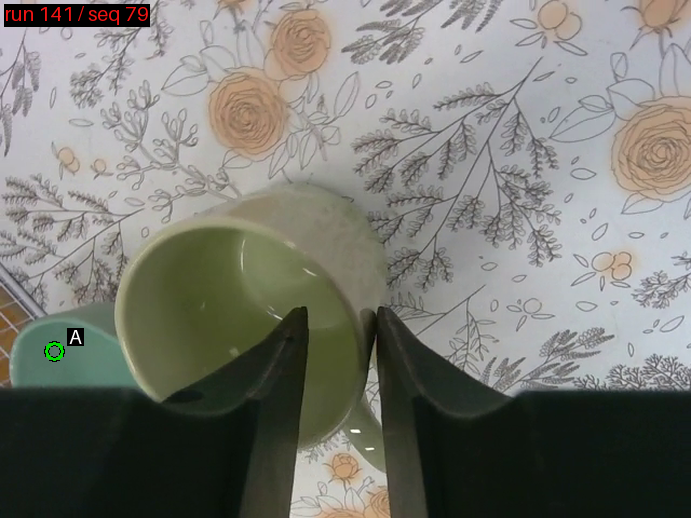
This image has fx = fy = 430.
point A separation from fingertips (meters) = 0.16
